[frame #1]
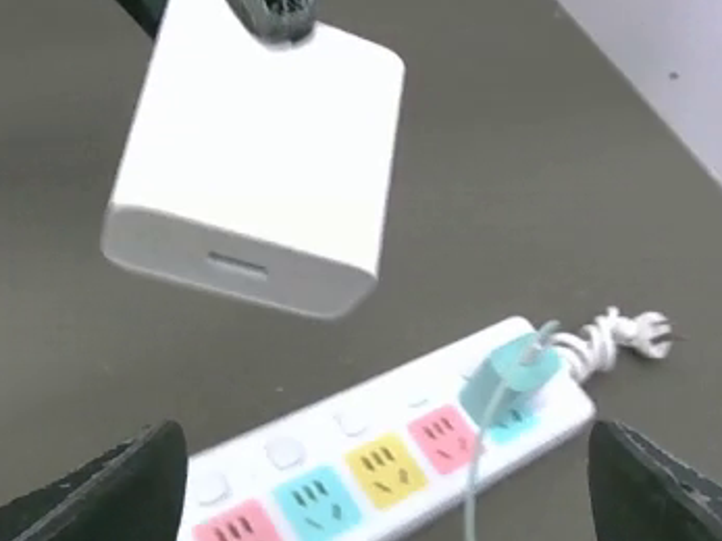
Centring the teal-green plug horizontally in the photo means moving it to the left.
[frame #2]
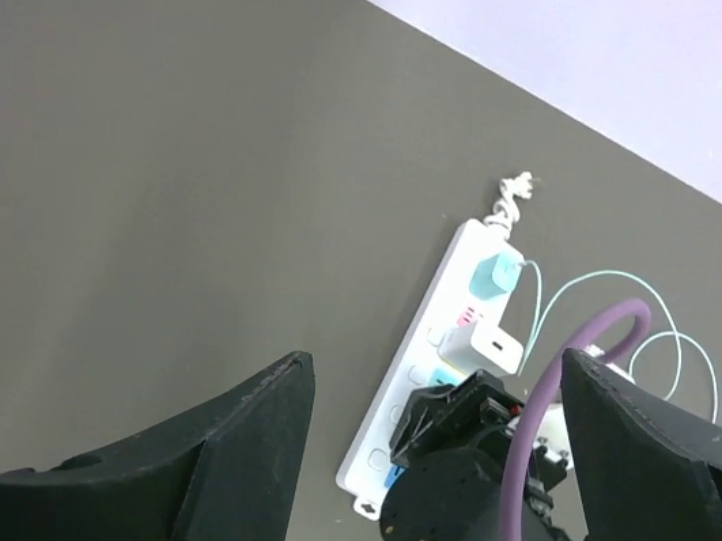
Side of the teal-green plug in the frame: right.
